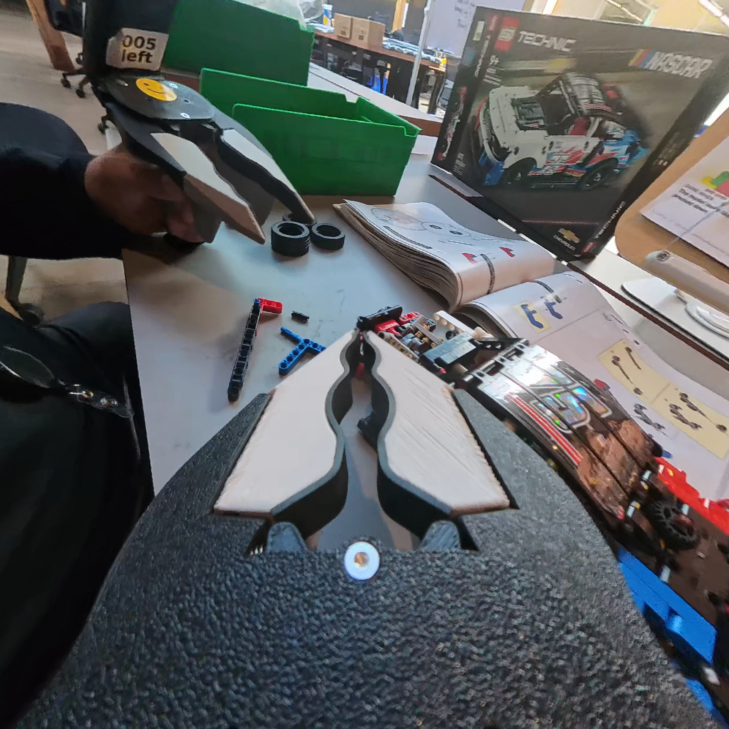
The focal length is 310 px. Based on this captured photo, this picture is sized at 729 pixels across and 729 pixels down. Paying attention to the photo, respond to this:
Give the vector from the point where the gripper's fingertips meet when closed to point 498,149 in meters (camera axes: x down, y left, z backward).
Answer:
(-0.414, -0.268, -0.456)

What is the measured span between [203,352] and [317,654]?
230 millimetres

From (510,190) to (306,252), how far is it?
0.48 m

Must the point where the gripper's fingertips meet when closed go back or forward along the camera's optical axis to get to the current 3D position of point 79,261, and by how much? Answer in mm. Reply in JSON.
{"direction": "forward", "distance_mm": 1123}

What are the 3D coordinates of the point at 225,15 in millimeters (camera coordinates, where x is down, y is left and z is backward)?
(-586, 234, -514)

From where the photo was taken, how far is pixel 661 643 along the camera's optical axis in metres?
0.12

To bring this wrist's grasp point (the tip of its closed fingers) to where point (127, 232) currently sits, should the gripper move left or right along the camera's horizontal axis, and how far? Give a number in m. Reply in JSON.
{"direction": "left", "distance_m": 0.234}

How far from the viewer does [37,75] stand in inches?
114.96

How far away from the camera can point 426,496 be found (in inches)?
2.60

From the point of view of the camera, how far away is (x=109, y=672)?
0.04 meters

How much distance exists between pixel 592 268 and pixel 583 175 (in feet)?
0.48

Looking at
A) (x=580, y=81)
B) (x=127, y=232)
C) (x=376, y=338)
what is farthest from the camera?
(x=580, y=81)

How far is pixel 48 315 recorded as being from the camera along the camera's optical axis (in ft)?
3.50

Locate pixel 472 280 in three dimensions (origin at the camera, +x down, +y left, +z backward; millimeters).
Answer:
(-89, -115, -325)

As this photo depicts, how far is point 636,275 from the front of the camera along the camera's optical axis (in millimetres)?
524

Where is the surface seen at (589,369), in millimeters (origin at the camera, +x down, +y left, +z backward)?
(5, -223, -304)

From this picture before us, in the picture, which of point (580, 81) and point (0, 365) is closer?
point (0, 365)

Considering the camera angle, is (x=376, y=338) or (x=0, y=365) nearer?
(x=376, y=338)

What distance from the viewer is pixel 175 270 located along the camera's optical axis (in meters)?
0.29

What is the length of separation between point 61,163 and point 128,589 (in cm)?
37.4

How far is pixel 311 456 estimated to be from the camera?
0.07 meters

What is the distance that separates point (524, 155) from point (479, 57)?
0.23 meters

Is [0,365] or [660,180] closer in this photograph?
[0,365]

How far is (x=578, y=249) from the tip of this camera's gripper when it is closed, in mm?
540

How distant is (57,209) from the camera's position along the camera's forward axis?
0.895 feet

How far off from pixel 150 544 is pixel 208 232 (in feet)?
0.84

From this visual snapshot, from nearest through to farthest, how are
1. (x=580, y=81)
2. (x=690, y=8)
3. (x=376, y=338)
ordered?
(x=376, y=338), (x=580, y=81), (x=690, y=8)
